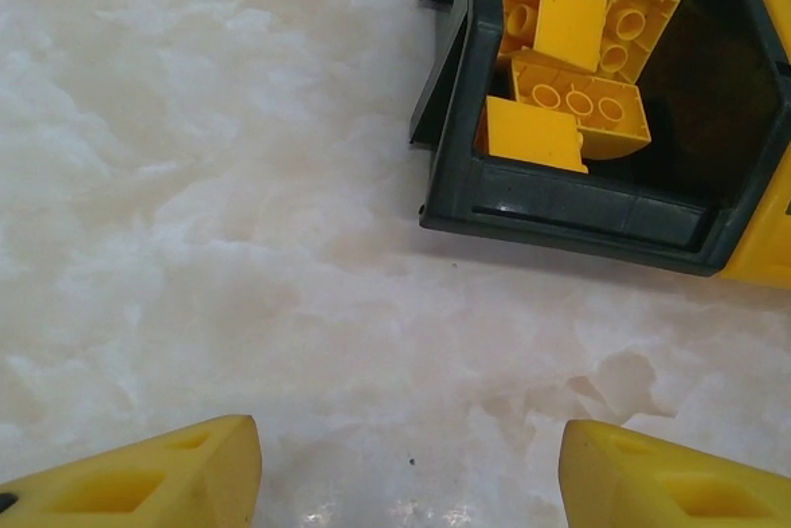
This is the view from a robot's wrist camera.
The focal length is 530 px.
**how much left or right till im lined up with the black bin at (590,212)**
6.4cm to the right

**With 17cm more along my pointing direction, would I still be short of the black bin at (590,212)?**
no

